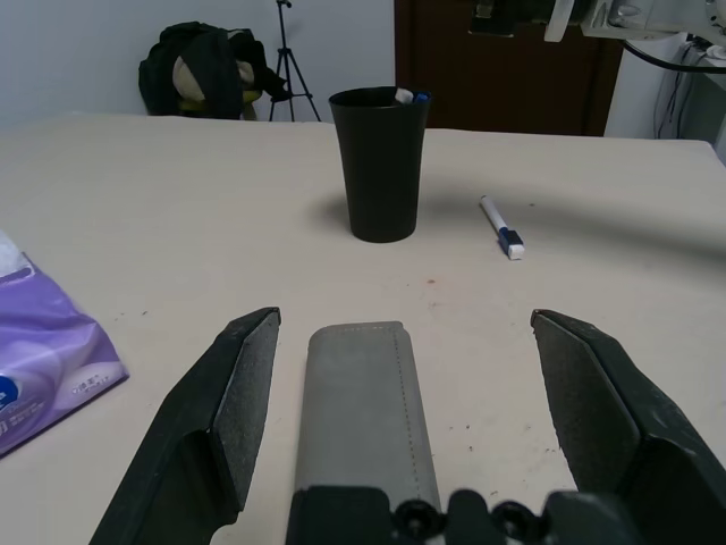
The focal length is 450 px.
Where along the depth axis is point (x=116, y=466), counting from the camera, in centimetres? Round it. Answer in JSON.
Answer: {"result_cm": 22}
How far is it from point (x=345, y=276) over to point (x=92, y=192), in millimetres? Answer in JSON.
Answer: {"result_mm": 385}
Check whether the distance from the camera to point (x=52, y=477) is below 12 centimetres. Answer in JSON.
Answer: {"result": false}
